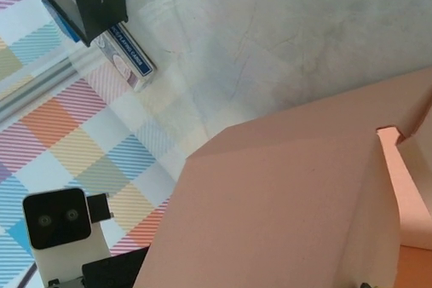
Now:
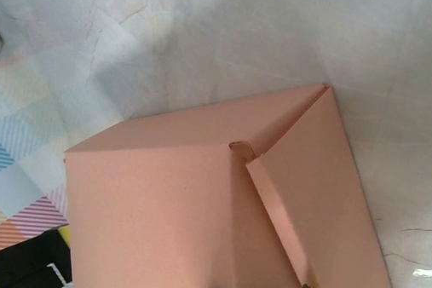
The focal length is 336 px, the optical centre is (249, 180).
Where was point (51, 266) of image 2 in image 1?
hidden
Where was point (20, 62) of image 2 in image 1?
[169, 84]
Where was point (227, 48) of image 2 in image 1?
[380, 66]
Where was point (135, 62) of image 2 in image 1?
[281, 80]
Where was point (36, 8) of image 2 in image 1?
[189, 42]
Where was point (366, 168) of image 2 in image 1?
out of view
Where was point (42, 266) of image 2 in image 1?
hidden
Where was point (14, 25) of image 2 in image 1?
[167, 56]
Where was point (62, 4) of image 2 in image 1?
[214, 38]
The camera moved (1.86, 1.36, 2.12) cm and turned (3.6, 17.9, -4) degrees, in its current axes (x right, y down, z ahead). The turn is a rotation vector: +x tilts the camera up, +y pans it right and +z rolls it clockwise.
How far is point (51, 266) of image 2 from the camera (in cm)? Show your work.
Match in image 1: hidden, so can't triangulate
Depth ≈ 25.3 cm
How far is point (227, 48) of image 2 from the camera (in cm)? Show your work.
Match in image 1: (380, 66)
Lens distortion: small
Without the rotation = (380, 66) rotated by (-3.6, -17.9, 4) degrees = (274, 101)
Disparity in y = 101 - 48 = 53 px
Pixels from centre = 101 - 180 = -79 px
Depth = (focal length × move down - pixels from centre × move ahead) / disparity = (336 × 1.36 - (-79) × 2.12) / 53 = (456.96 - (-167.48)) / 53 = 624.44 / 53 = 11.8 cm
